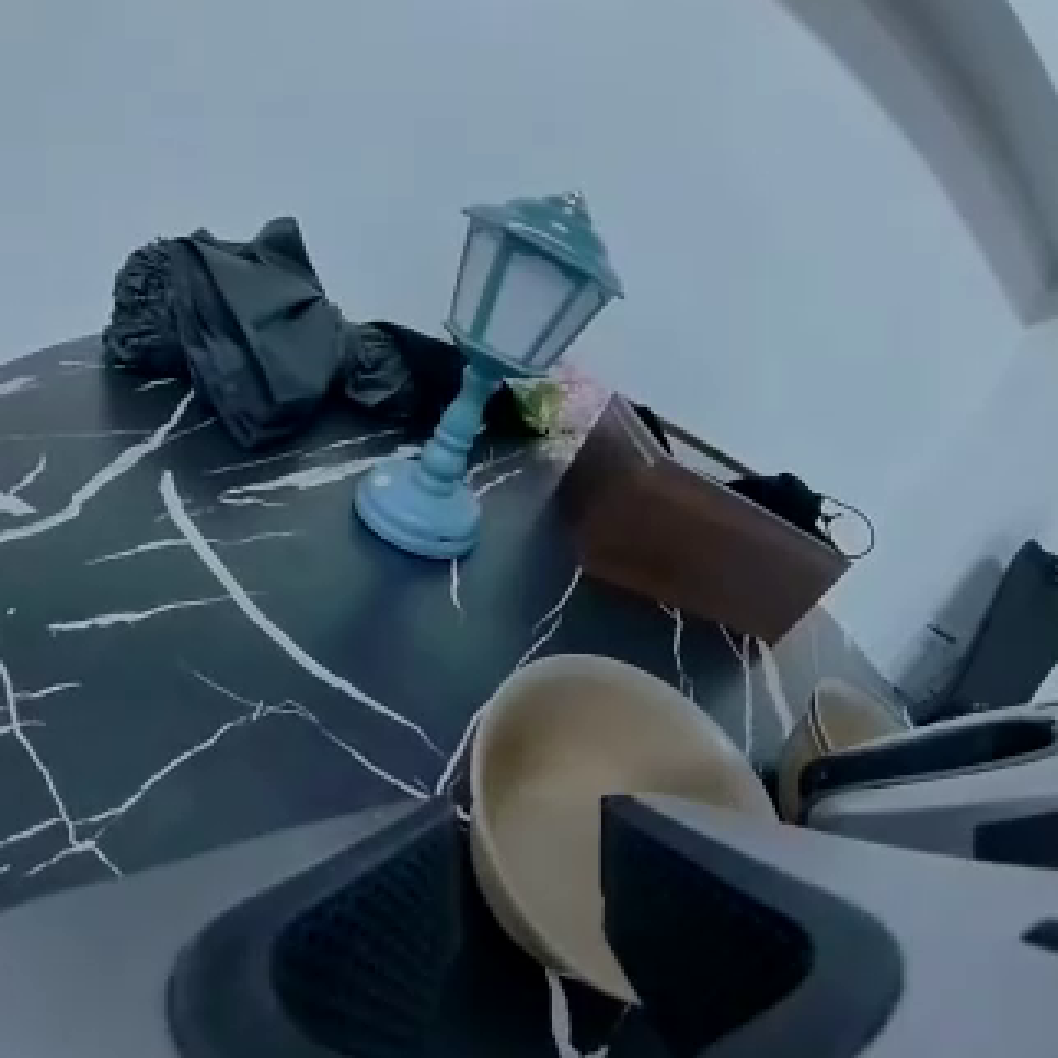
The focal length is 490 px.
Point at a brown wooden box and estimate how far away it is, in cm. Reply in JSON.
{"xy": [662, 530], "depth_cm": 31.1}
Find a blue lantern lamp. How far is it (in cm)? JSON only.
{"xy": [537, 280], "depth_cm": 18.9}
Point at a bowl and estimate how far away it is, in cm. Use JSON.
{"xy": [579, 727], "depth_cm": 17.6}
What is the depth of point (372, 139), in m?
0.405
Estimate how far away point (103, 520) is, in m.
0.171
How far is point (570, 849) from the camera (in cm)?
15.9
